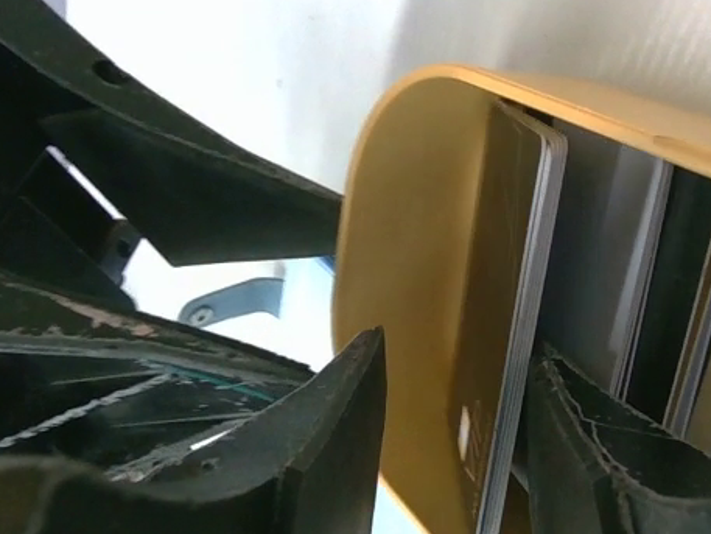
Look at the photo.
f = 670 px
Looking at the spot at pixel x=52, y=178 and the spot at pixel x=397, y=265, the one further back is the spot at pixel x=52, y=178.
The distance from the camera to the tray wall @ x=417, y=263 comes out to 6.8in.
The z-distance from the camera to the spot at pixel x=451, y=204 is 6.6in.
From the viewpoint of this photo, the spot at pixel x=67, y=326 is 5.7in away.
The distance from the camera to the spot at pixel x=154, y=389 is 6.5in.
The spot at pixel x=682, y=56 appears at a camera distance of 5.1in.
